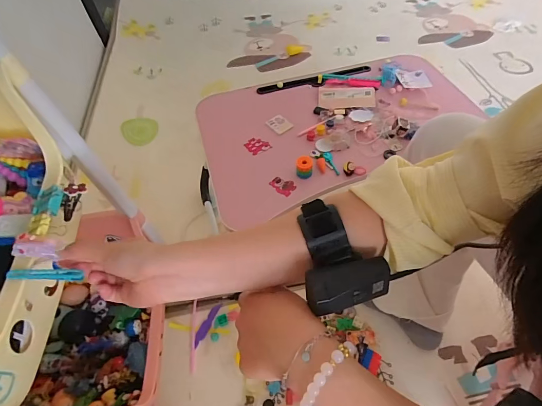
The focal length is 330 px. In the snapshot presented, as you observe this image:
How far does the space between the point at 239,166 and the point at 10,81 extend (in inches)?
13.58

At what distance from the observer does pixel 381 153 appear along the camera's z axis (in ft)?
2.03

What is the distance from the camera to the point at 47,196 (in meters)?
0.36

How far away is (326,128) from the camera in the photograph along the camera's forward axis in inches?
26.24

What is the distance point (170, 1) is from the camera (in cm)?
160.4

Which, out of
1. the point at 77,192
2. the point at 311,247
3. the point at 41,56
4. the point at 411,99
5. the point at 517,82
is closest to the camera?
the point at 311,247

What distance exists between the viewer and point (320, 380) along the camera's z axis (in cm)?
21.3

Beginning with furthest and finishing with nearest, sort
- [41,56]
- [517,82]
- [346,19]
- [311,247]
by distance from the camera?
[346,19] > [41,56] > [517,82] > [311,247]

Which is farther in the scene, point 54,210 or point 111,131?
point 111,131

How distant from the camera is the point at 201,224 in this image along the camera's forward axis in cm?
87.6

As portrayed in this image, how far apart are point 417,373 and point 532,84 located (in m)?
1.16

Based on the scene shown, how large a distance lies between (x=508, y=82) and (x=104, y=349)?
4.827 feet

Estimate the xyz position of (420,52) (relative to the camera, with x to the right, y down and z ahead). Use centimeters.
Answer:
(60.7, -61.0, 128.2)

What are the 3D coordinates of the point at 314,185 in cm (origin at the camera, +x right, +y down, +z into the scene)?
(8.2, -3.3, 59.3)

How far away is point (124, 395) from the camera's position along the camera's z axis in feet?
1.75

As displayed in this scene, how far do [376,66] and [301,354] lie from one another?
2.449 ft

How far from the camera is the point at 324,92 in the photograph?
73.8cm

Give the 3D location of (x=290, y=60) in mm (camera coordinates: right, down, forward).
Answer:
(80, -564, 1298)

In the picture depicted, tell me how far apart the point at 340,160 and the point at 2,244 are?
49.5 cm

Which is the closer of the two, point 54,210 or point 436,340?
point 54,210

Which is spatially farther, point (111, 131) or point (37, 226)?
point (111, 131)

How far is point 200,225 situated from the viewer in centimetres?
87.2

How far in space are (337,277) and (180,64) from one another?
1.29 metres
